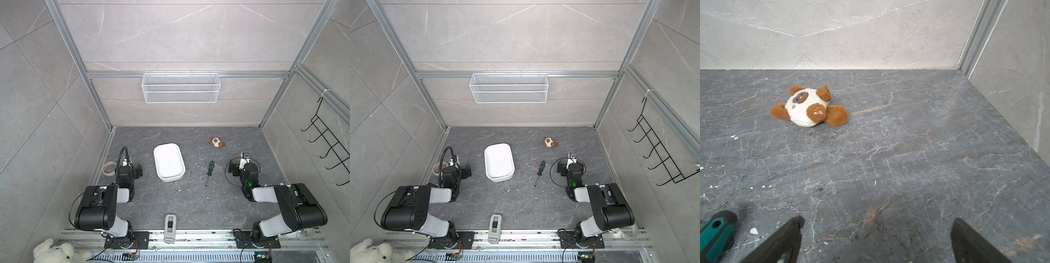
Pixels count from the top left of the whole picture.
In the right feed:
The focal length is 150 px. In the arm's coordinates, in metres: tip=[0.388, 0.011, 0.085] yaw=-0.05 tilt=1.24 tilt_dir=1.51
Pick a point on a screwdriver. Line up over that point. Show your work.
Screwdriver: pixel (703, 244)
Where the gripper would land: (872, 250)
Error right in the image ≈ -0.143 m
Error up in the image ≈ 0.000 m
Image right, in the arm's axes = (cos(yaw), sin(yaw)) = (cos(-0.05), sin(-0.05)) = (0.999, -0.050)
Image up, in the arm's axes = (-sin(yaw), cos(yaw)) = (0.050, 0.999)
Move = error right * image right + error up * image up = -0.143 * (0.999, -0.050) + 0.000 * (0.050, 0.999) = (-0.143, 0.007) m
Target = tip + move = (0.388, 0.011) + (-0.143, 0.007) = (0.245, 0.018) m
Length of the move = sqrt((-0.143)^2 + 0.007^2) = 0.143 m
Lined up before the move (within 0.02 m)? 0.143 >= 0.02, so no
